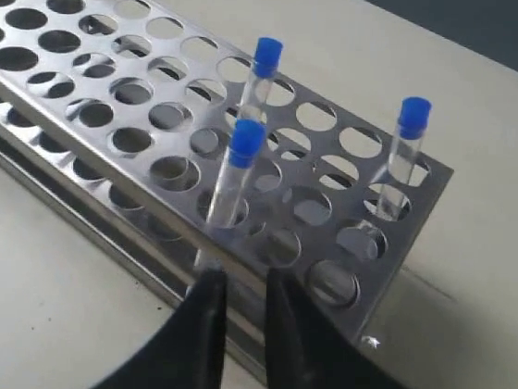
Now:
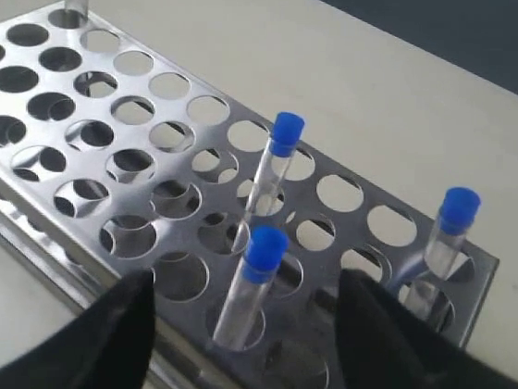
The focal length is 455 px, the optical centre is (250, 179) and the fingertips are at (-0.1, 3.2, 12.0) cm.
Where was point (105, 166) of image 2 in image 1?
[109, 89]
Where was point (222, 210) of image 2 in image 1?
[212, 127]
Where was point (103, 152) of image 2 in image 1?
[106, 79]
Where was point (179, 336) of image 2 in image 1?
[177, 218]
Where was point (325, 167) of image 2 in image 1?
[304, 95]
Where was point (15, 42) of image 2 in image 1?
out of view
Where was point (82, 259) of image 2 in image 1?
[91, 160]
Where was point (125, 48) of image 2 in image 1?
out of view
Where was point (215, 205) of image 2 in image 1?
[206, 123]
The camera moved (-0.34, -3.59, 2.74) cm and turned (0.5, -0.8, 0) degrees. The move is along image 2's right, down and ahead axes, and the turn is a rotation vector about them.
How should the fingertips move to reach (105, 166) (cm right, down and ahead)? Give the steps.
In image 1: (109, 89)
Lens distortion: small
Corrected for the turn = (109, 89) rotated by (-0.5, 0.8, 0) degrees = (116, 93)
Shift in y = 93 - 166 = -73 px
Pixels from centre = 93 - 179 = -86 px
Depth = (focal length · move down - pixels from centre · move ahead) / shift = (455 · (-3.59) - (-86) · 2.74) / (-73) = (-1633.45 - (-235.64)) / (-73) = -1397.81 / (-73) = 19.1 cm
Right of the camera = (x - centre x) · depth / focal length = (105 - 250) · 19.1 / 455 = -6.1 cm
Down from the camera = (y - centre y) · depth / focal length = (166 - 179) · 19.1 / 455 = -0.5 cm
Offset = (right, down, depth) - fingertips = (-6.1, -0.5, 19.1) - (-0.1, 3.2, 12.0) = (-6.0, -3.7, 7.1) cm
Is that point where the fingertips would close? no
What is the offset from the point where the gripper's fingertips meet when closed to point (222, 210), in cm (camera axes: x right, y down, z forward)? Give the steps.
In image 1: (212, 127)
Lens distortion: small
Corrected for the turn = (212, 127) rotated by (-0.5, 0.8, 0) degrees = (218, 131)
Shift in y = 131 - 210 = -79 px
Pixels from centre = 131 - 179 = -48 px
Depth = (focal length · move down - pixels from centre · move ahead) / shift = (455 · (-3.59) - (-48) · 2.74) / (-79) = (-1633.45 - (-131.52)) / (-79) = -1501.93 / (-79) = 19.0 cm
Right of the camera = (x - centre x) · depth / focal length = (222 - 250) · 19.0 / 455 = -1.2 cm
Down from the camera = (y - centre y) · depth / focal length = (210 - 179) · 19.0 / 455 = 1.3 cm
Offset = (right, down, depth) - fingertips = (-1.2, 1.3, 19.0) - (-0.1, 3.2, 12.0) = (-1.1, -1.9, 7.0) cm
Is that point where the fingertips would close? no
